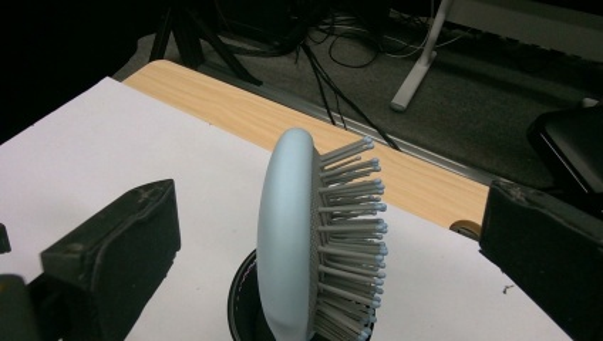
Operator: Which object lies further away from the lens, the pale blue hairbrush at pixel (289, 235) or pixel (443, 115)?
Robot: pixel (443, 115)
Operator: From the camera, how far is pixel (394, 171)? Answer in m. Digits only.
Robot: 0.398
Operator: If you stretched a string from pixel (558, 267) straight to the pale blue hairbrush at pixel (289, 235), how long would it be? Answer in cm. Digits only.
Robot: 6.4
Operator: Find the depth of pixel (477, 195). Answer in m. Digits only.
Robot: 0.379
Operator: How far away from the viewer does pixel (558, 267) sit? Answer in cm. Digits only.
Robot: 7.0
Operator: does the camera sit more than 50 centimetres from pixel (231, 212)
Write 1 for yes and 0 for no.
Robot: 0
